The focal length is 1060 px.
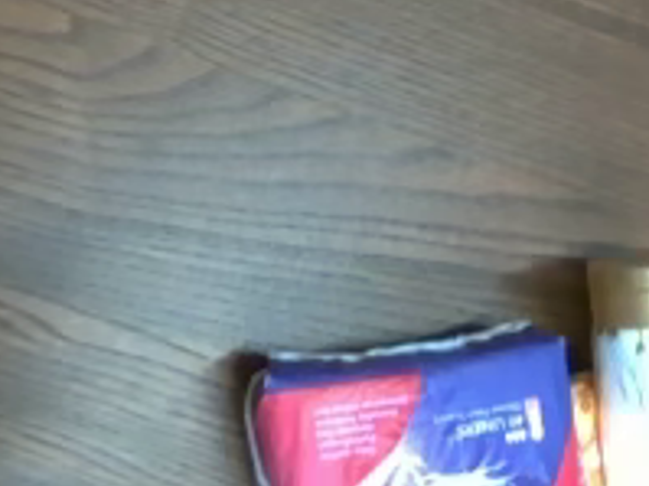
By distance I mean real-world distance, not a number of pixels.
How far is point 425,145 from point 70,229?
0.561 ft

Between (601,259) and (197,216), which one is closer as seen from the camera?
(197,216)

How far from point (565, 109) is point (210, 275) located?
7.63 inches

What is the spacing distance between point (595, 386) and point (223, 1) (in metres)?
0.236

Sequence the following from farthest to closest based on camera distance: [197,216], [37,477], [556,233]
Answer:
[556,233]
[197,216]
[37,477]

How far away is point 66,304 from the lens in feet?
1.474

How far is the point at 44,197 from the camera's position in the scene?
1.473ft

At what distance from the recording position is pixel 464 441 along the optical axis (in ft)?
1.438

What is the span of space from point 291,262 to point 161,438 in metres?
0.097

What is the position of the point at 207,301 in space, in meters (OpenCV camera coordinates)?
(-0.053, 0.026, 0.469)

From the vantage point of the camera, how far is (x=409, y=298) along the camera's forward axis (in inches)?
19.65

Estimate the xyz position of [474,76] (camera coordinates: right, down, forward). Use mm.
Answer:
(70, -80, 517)

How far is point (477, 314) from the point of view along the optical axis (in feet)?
1.671

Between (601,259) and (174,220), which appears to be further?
(601,259)

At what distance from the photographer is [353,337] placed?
0.489 meters

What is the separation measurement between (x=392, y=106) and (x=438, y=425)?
15.2 centimetres

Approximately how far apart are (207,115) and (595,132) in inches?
7.58

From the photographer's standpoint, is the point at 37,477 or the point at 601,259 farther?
the point at 601,259

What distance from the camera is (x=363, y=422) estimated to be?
428 millimetres

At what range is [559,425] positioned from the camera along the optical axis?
1.494 ft

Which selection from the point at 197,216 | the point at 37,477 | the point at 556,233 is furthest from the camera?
the point at 556,233

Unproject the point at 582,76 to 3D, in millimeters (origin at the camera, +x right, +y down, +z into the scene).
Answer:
(123, -82, 535)

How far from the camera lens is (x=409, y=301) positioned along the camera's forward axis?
0.499 meters
